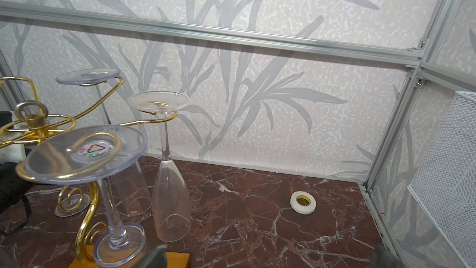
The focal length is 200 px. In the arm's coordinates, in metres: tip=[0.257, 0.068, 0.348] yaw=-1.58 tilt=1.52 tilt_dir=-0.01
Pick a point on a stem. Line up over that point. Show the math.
Stem: pixel (117, 232)
Spot straight below the gripper: below the picture
Error right in the picture ≈ -0.138 m
Error up in the picture ≈ 0.075 m
Picture right, in the arm's axes = (cos(yaw), sin(yaw)) = (cos(-1.58), sin(-1.58)) = (-0.009, -1.000)
Picture up, in the arm's axes = (-sin(yaw), cos(yaw)) = (1.000, -0.009)
Move = error right × picture right + error up × picture up = -0.138 × (-0.009, -1.000) + 0.075 × (1.000, -0.009) = (0.076, 0.137) m
Target = tip + move = (0.257, 0.068) + (0.076, 0.137) = (0.333, 0.205) m
Distance to move = √(0.076² + 0.137²) = 0.157 m
Lined up before the move (within 0.02 m)? 0.157 ≥ 0.02, so no
